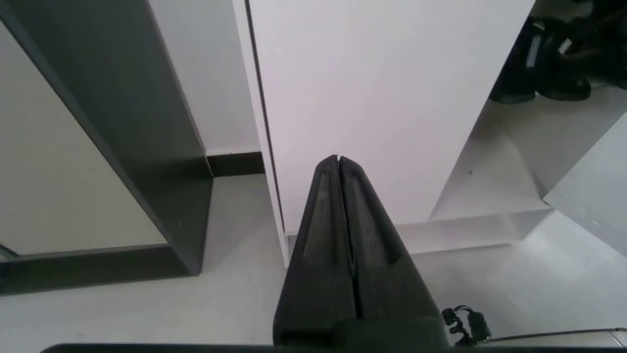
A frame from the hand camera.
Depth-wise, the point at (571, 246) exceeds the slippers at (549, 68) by 20.6 cm.
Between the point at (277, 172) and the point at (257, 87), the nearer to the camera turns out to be the point at (257, 87).
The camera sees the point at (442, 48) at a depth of 26.2 cm.
